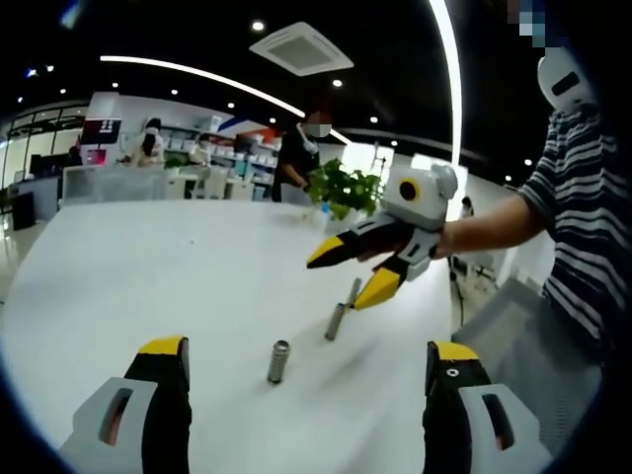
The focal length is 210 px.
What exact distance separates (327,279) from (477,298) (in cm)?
345.2

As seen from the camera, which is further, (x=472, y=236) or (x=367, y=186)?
(x=367, y=186)

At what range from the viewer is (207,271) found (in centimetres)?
36.5

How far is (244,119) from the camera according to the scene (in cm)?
437.0

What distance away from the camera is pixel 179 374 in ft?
0.198

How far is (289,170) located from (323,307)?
4.306 ft

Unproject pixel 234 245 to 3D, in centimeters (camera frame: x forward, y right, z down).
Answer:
(51.9, -20.2, 0.1)

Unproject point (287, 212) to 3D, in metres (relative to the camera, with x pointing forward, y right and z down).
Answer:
(1.152, -0.135, -0.180)

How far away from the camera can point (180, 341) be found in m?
0.084

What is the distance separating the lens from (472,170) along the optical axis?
3428 mm

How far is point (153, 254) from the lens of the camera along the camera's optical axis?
355mm

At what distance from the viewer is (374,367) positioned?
0.228m

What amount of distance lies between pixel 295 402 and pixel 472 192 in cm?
502.9

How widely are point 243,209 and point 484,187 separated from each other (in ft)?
15.927

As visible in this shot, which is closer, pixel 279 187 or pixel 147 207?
pixel 147 207

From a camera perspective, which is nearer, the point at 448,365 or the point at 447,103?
the point at 448,365

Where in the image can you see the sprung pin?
(277,361)

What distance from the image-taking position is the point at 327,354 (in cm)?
24.1
